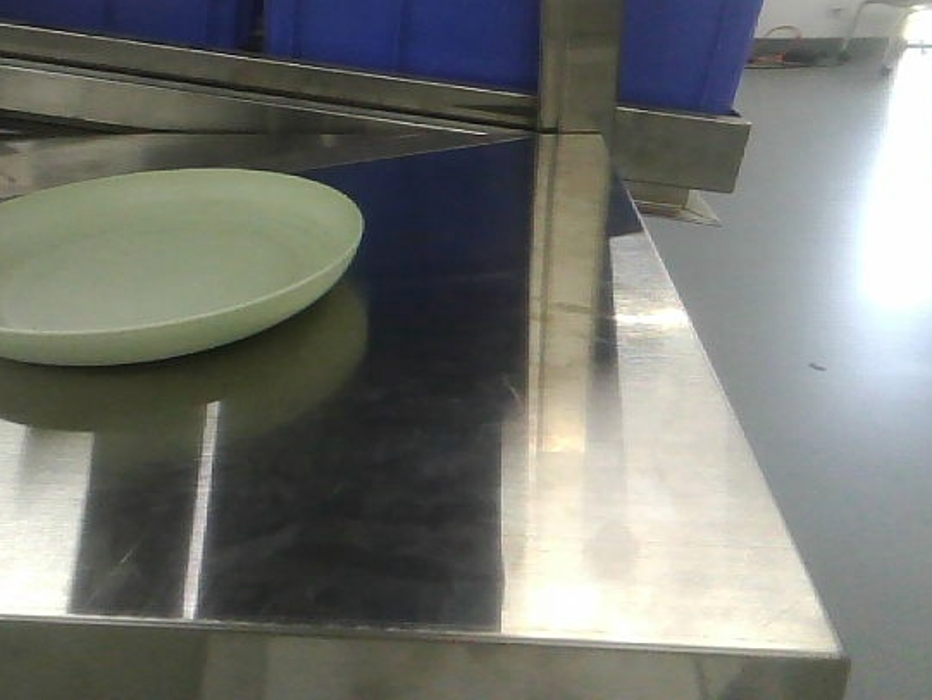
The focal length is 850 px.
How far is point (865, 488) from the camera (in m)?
1.49
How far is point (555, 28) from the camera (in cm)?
70.7
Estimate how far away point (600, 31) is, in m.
0.70
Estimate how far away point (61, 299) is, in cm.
43.0
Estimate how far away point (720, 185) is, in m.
0.80
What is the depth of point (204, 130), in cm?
76.4
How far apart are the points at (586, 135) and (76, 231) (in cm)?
42.6
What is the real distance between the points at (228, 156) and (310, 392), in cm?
41.9
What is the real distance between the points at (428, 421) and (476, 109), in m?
0.50
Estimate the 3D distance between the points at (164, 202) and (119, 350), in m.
0.21
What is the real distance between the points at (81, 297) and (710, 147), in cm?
57.8
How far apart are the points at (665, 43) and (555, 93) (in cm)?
14.3
